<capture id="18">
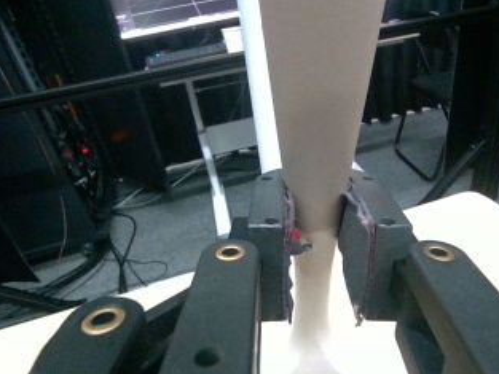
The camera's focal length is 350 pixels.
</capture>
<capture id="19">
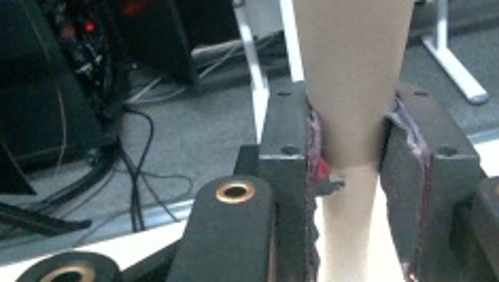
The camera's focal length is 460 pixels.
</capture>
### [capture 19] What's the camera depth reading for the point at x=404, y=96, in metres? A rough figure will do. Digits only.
0.1

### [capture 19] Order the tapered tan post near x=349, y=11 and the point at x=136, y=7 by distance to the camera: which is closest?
tapered tan post near x=349, y=11

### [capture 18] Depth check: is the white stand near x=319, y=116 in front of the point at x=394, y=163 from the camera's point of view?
yes

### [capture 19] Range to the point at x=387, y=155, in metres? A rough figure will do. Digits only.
0.1

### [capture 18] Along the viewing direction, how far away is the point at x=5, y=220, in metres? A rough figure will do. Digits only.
1.4

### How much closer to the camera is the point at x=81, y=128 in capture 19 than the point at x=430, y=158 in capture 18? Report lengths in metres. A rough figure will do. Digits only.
0.3

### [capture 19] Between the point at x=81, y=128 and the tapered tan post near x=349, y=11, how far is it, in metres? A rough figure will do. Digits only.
1.6

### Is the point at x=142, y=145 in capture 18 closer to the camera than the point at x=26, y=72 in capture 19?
no

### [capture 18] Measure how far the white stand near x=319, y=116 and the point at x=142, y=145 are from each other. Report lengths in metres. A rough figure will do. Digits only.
1.7

